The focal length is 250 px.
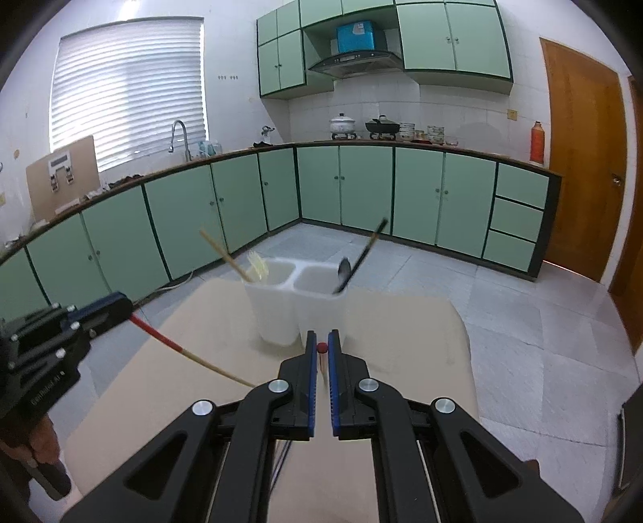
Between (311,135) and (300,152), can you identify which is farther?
(311,135)

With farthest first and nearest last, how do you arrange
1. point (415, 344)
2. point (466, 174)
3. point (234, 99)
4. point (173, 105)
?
point (234, 99)
point (173, 105)
point (466, 174)
point (415, 344)

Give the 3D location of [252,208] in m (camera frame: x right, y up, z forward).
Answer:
(-0.546, 0.516, 1.851)

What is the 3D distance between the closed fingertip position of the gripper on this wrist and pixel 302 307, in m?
0.194

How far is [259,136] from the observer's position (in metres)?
2.251

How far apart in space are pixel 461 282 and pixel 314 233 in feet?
4.170

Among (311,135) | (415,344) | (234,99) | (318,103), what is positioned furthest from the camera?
(311,135)

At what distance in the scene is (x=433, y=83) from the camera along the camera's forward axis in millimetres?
1421

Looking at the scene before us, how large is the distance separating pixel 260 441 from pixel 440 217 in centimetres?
178.4

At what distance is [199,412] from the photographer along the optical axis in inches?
2.45

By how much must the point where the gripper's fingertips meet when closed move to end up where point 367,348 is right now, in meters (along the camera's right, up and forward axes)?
(0.070, -0.080, 0.243)

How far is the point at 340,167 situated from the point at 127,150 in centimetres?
174.5

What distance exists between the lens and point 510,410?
62.6cm

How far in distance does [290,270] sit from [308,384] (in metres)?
0.294

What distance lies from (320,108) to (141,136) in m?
1.807

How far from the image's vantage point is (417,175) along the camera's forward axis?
152.2 cm

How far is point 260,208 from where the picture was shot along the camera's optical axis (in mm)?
1928

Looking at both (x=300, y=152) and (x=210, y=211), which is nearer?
(x=210, y=211)

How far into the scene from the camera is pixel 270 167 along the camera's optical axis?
188.0 cm

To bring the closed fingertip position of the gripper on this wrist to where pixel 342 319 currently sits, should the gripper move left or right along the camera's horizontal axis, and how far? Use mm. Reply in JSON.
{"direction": "right", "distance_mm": 27}

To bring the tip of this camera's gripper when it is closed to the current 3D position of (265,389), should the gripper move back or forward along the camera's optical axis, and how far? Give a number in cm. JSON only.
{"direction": "back", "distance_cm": 5.2}

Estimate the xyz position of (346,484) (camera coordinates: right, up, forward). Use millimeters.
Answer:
(27, -226, 193)

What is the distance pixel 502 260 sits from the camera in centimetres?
138.4

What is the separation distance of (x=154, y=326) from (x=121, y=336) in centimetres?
25.6

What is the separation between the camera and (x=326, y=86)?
1.922m

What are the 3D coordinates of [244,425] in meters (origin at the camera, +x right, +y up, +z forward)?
(-0.023, -0.044, 0.060)

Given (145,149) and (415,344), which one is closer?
(415,344)
